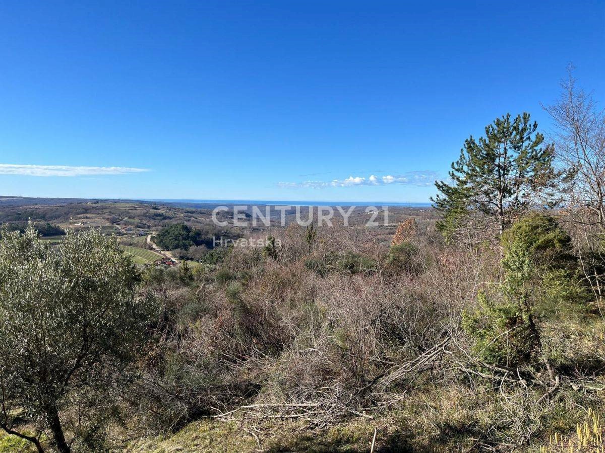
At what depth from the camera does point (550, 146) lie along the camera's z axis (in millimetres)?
7945

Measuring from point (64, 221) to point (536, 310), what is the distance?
33970 millimetres

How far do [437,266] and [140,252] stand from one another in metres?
25.2

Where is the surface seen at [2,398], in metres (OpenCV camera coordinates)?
(-3.97, 2.29, 3.88)

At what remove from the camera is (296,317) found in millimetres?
8688

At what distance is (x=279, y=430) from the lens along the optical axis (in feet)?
16.2

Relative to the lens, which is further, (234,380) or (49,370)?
(234,380)

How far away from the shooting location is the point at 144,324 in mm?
5758

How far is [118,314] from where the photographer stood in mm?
5270

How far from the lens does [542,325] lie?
5418 millimetres

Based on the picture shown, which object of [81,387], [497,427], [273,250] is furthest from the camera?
[273,250]

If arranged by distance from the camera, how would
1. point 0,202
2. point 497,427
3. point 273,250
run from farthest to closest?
point 0,202, point 273,250, point 497,427

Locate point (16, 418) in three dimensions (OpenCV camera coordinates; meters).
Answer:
(-4.61, 3.09, 4.72)

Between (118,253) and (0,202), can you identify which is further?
(0,202)

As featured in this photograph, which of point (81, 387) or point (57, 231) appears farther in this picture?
point (57, 231)

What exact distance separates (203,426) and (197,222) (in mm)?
48124

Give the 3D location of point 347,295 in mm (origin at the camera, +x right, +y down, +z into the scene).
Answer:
(1076, 1660, 7062)

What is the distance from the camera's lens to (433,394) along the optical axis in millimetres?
4898

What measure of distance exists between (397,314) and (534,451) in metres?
3.40

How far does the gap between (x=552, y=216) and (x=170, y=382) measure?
375 inches

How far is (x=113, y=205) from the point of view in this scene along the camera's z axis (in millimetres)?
60594

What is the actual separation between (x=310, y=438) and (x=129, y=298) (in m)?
4.12

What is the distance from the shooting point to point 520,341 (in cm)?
435
